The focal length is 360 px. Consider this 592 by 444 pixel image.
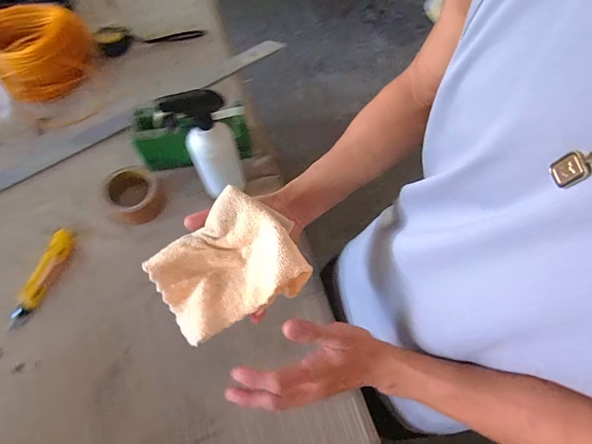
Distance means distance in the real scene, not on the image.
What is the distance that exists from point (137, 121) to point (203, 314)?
0.457m

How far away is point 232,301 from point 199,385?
28.2 centimetres

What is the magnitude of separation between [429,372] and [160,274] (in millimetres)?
275

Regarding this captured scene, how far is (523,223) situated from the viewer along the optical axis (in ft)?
0.682

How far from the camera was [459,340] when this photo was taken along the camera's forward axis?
0.962 feet

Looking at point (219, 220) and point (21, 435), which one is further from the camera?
point (21, 435)

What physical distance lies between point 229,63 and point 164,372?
0.661m

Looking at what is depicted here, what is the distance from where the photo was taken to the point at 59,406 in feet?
1.752

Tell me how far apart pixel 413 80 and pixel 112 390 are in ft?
1.950

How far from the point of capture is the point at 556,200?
7.28 inches

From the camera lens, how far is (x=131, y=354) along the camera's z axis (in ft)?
1.859

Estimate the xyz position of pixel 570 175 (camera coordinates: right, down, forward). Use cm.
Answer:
(13.8, -2.3, 17.3)

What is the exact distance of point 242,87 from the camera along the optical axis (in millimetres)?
842

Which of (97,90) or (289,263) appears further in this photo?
(97,90)

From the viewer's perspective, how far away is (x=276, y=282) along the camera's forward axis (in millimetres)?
335

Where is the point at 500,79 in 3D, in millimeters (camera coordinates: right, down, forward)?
(117, -81, 198)

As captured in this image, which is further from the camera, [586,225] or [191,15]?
[191,15]

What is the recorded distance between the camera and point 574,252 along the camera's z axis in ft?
0.596

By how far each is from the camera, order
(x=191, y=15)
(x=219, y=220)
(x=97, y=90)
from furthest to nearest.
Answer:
1. (x=191, y=15)
2. (x=97, y=90)
3. (x=219, y=220)

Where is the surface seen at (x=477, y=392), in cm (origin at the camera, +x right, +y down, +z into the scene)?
(16.3, 15.3, 31.3)

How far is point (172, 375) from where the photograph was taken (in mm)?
559

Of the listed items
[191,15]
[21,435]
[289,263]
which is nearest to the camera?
[289,263]

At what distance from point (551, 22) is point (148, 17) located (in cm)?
96.6
